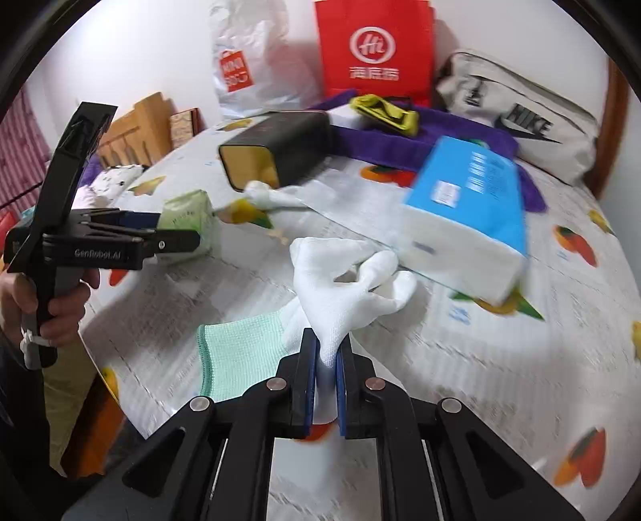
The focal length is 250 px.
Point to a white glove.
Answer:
[344,280]

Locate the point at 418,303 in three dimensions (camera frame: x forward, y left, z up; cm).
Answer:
(15.8, -6.2, -2.1)

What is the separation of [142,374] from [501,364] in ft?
0.824

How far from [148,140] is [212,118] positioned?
32.9cm

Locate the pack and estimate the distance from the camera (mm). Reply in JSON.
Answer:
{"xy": [192, 216], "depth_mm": 201}

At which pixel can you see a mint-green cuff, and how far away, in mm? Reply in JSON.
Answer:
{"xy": [236, 353], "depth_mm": 133}

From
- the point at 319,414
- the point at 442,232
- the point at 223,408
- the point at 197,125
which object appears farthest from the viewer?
the point at 197,125

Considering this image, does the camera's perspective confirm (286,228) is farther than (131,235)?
Yes

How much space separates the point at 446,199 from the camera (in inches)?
5.42

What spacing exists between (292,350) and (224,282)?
8.5cm

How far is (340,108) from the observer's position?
0.339 m

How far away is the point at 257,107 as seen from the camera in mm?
443

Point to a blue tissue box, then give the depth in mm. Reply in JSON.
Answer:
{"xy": [468, 212], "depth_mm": 130}

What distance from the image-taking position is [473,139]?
1.044 ft

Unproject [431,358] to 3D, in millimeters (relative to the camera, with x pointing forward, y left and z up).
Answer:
(134, -64, -52)

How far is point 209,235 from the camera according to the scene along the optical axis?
208 mm

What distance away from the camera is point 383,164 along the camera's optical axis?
10.77 inches

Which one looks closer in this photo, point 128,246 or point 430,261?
point 128,246

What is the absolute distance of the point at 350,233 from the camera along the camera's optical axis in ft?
0.674

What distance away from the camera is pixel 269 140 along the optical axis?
206 millimetres

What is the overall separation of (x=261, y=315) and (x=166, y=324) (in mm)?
82
